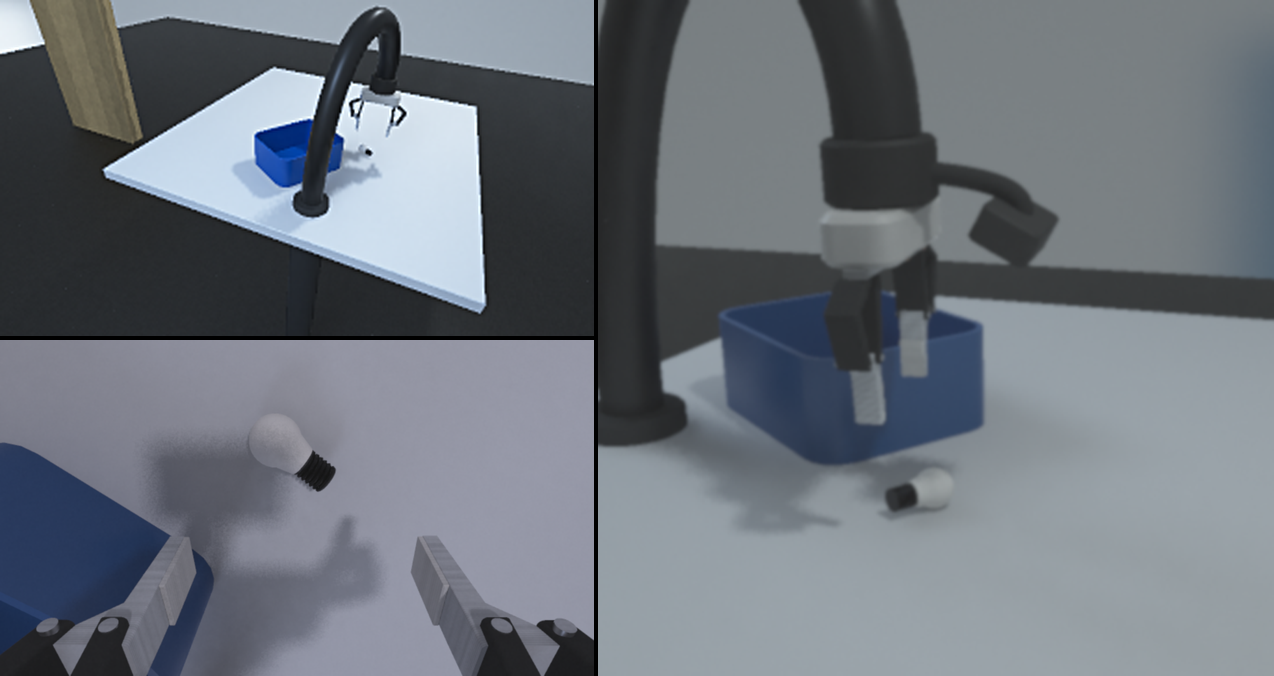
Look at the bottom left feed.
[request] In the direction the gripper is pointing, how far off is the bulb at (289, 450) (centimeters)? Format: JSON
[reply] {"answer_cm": 5.9}
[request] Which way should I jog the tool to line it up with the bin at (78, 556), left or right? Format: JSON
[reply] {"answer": "left"}
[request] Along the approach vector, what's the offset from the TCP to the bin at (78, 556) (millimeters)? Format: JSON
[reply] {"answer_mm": 38}
